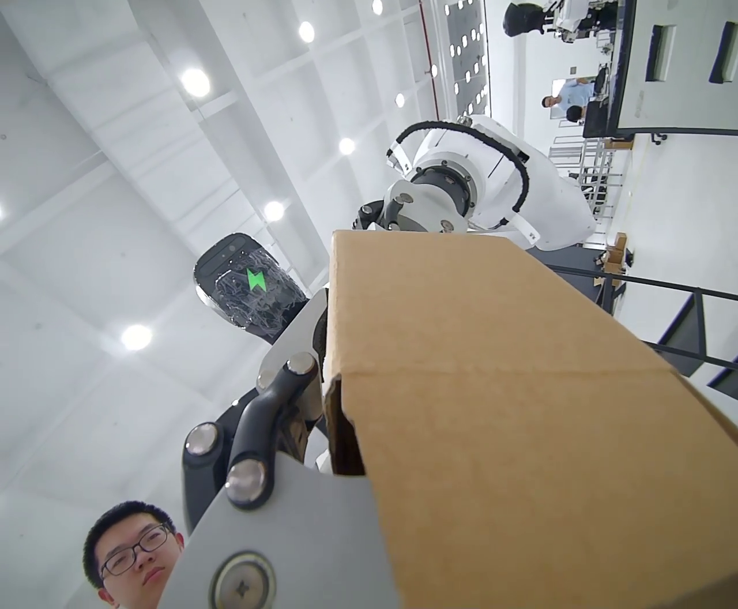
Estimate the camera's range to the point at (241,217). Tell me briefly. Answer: Looks like 3.24m.
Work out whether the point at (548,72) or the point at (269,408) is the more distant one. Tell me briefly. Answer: Probably the point at (548,72).
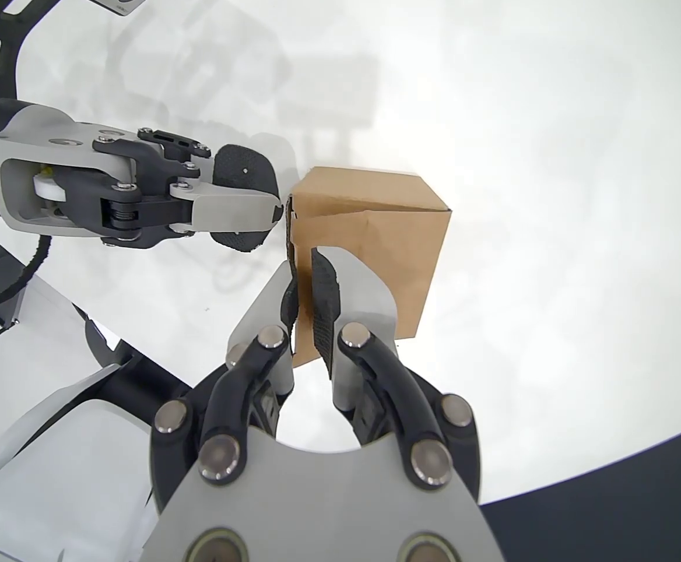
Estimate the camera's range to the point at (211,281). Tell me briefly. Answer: Looks like 0.28m.
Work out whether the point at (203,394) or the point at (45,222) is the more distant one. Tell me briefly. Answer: Probably the point at (45,222).
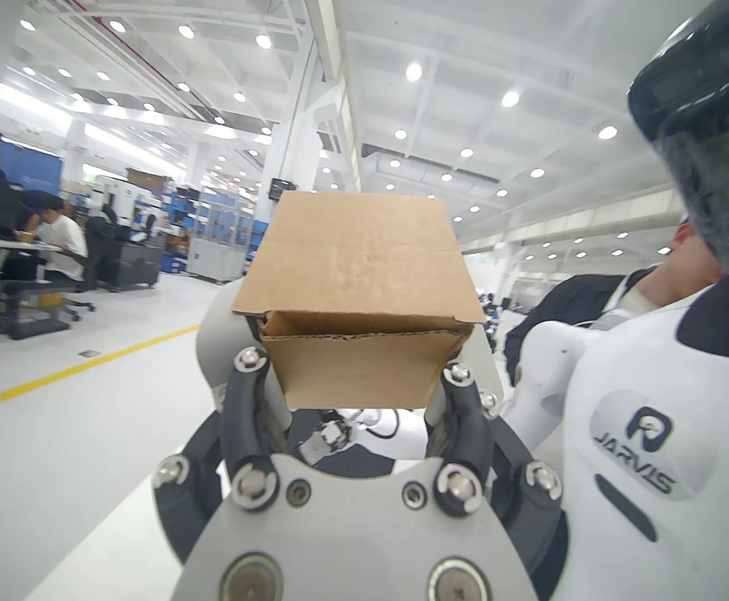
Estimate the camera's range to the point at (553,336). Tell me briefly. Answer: Looks like 0.42m.
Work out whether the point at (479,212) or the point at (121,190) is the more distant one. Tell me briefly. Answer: Probably the point at (479,212).
